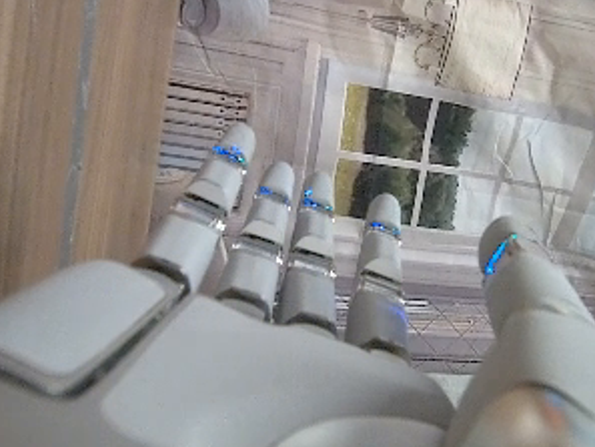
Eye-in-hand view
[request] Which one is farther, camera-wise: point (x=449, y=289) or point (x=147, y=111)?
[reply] Point (x=449, y=289)
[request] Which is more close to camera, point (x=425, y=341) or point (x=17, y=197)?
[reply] Point (x=17, y=197)
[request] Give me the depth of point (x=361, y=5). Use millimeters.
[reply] 554 millimeters
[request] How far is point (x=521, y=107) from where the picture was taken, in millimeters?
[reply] 595 millimeters
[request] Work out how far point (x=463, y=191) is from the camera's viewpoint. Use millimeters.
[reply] 634 millimeters
